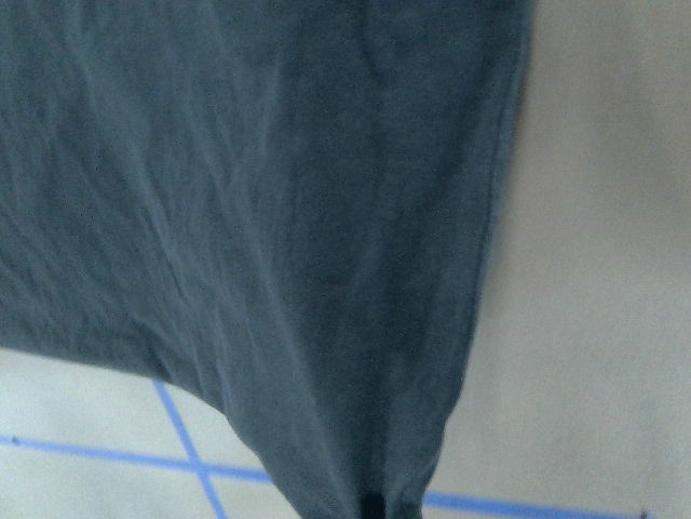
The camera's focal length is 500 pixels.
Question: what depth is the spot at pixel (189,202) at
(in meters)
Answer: 0.244

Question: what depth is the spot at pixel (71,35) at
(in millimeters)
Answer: 240

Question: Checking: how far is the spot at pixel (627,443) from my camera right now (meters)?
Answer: 0.206

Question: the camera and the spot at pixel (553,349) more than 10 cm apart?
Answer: Yes

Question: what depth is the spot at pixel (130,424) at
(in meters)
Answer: 0.364

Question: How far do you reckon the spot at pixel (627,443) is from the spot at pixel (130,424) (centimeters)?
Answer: 32.0

